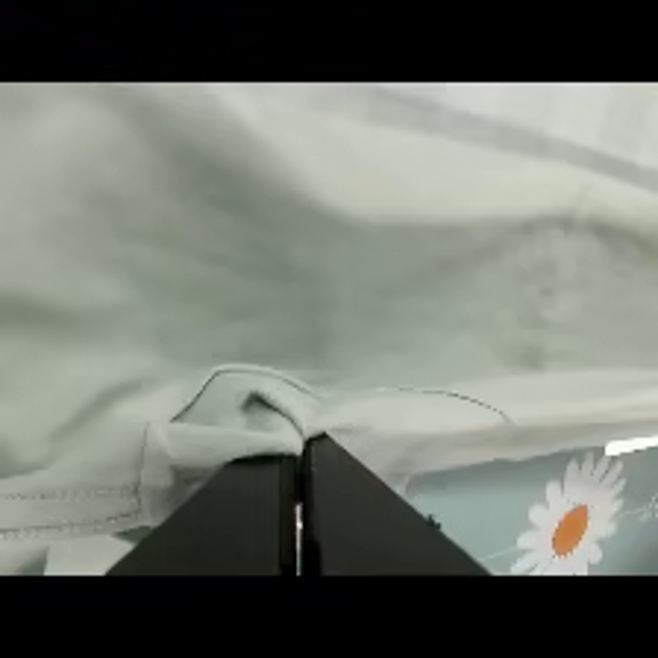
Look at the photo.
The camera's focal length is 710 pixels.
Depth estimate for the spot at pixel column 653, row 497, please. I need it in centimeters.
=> 52.1 centimeters or so.
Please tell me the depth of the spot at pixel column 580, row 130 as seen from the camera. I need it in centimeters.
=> Approximately 35.2 centimeters.
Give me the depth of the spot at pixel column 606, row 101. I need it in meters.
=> Roughly 0.359 meters from the viewpoint.
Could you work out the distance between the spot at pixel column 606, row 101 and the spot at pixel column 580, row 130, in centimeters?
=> Somewhere around 2.4 centimeters.
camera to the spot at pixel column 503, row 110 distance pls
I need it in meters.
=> It's 0.323 meters away.
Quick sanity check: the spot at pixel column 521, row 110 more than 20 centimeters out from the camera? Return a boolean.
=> true
